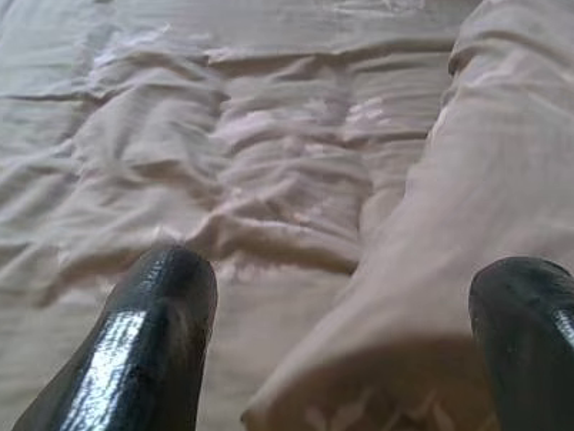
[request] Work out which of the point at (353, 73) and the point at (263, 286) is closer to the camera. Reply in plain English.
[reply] The closer one is the point at (263, 286).
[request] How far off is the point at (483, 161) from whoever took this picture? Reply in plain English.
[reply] Close to 0.395 meters.
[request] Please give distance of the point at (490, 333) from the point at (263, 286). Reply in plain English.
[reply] Approximately 0.364 meters.
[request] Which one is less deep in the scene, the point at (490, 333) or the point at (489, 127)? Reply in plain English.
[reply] The nearer one is the point at (490, 333).
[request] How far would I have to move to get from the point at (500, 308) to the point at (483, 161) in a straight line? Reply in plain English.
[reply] 0.326 meters
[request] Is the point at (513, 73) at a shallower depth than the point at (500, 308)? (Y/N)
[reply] N
